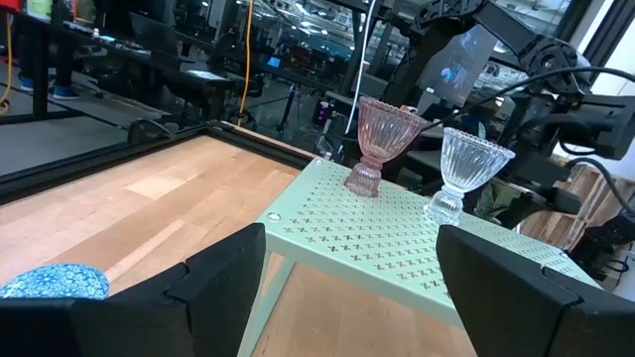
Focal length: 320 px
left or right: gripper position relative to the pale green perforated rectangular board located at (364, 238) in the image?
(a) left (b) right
(a) left
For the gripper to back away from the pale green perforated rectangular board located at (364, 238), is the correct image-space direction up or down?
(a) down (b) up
(b) up
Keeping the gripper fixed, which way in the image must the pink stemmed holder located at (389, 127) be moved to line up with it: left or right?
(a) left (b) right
(a) left
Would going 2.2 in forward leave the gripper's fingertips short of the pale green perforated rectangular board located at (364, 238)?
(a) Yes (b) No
(a) Yes
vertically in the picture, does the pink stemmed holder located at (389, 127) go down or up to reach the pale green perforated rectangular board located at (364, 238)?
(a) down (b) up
(a) down
